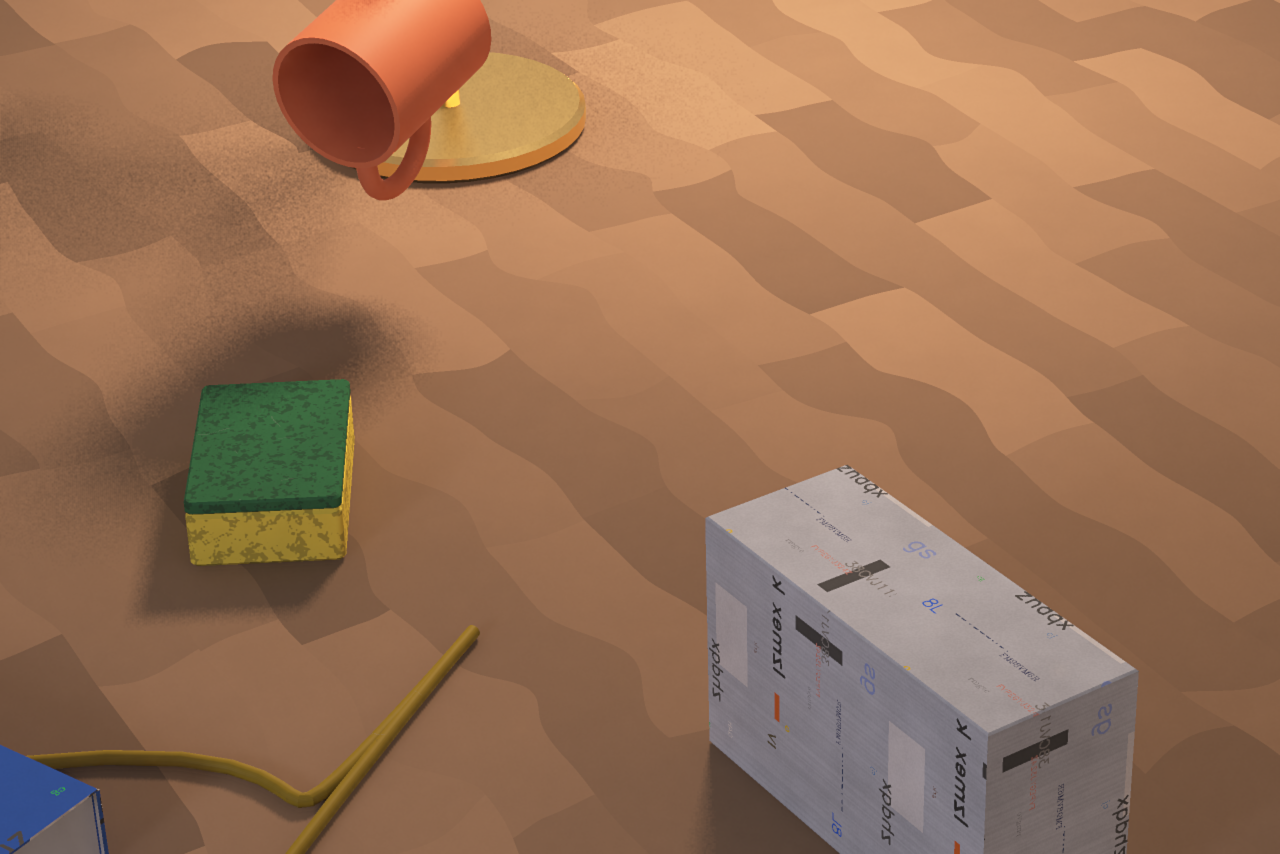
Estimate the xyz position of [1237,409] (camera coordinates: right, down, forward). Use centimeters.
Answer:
(26.8, -0.8, 138.1)

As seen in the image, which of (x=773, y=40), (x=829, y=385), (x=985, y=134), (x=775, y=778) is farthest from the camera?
(x=773, y=40)

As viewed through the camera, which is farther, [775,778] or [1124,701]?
[775,778]

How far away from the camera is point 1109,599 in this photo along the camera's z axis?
125.2 cm

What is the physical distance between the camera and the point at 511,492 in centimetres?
133.6

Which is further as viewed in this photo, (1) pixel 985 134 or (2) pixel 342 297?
(1) pixel 985 134

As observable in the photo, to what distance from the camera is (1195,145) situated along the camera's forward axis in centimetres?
161.8

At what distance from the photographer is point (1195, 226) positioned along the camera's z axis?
5.044 feet

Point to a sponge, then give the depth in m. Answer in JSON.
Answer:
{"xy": [270, 473], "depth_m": 1.293}

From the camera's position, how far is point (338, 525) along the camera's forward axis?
128.3 centimetres

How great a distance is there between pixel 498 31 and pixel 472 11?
1.112 feet

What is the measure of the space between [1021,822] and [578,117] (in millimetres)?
696

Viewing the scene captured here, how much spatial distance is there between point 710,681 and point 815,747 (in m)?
0.068

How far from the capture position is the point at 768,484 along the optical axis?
1.336 meters

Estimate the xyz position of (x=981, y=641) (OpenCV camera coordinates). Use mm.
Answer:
(117, 73, 1050)

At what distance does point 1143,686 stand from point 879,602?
175 mm

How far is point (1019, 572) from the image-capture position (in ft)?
4.170

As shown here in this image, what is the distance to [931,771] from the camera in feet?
3.415
